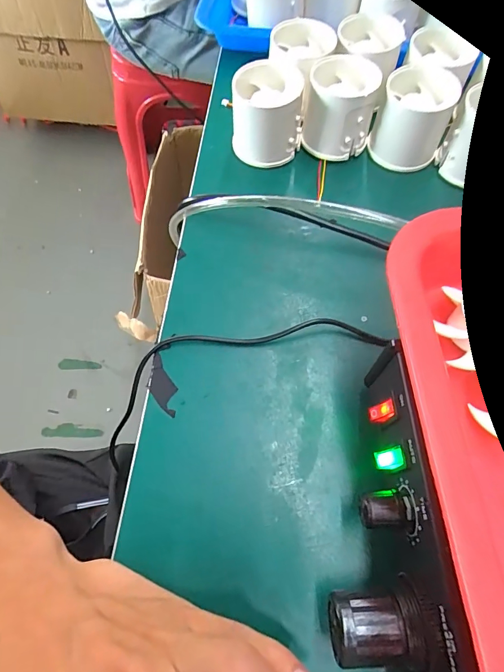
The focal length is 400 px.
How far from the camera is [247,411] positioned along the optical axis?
0.790 ft

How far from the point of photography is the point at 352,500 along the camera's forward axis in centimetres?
21.9

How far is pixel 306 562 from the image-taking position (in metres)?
0.206

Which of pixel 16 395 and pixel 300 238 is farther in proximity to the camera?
pixel 16 395

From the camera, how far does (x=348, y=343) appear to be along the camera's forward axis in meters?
0.259

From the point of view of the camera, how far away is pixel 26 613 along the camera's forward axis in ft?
0.555

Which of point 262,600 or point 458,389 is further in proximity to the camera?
point 262,600

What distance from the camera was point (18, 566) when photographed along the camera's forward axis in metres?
0.183

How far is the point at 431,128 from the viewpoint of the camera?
0.296 meters

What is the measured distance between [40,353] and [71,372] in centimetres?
9.3

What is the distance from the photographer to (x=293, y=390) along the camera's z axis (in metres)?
0.246

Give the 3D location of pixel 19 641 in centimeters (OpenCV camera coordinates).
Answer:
(-9.3, 12.1, 16.0)

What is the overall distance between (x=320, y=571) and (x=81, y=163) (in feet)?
5.002

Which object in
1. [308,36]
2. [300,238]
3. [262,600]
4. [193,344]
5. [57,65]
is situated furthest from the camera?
[57,65]

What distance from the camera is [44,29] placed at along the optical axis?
1074 millimetres

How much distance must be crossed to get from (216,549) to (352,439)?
0.095 m

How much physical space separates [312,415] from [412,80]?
0.262m

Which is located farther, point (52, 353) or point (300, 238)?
point (52, 353)

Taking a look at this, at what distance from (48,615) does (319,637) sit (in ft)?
0.403

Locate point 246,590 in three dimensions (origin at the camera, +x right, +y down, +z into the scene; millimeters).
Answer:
(-3, 128, 202)

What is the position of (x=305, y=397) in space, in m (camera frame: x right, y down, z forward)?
(0.033, 0.037, 0.244)

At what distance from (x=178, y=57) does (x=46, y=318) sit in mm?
688

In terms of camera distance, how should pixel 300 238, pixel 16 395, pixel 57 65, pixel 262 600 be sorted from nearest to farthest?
1. pixel 262 600
2. pixel 300 238
3. pixel 16 395
4. pixel 57 65
